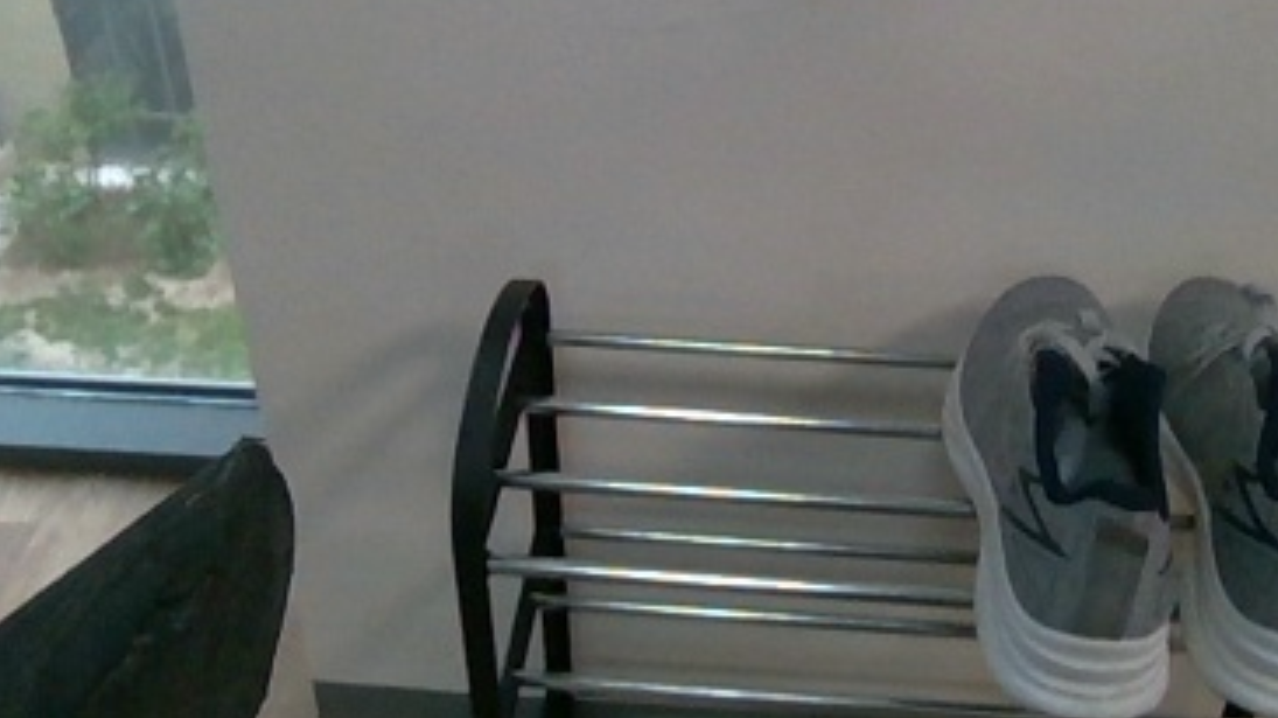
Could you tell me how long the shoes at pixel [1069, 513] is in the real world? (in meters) Approx. 0.207 m.
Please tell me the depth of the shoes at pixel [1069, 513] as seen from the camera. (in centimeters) Approx. 56.8 cm.
